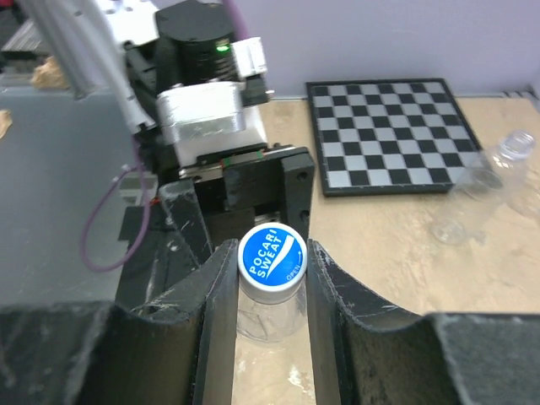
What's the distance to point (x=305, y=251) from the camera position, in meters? 0.126 meters
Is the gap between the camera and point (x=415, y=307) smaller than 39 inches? Yep
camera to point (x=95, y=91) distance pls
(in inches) 28.9 inches
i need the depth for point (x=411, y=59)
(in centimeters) 72.0 centimeters
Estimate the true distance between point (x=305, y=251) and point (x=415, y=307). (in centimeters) 41.0 centimeters
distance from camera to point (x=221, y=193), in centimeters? 24.4 centimeters
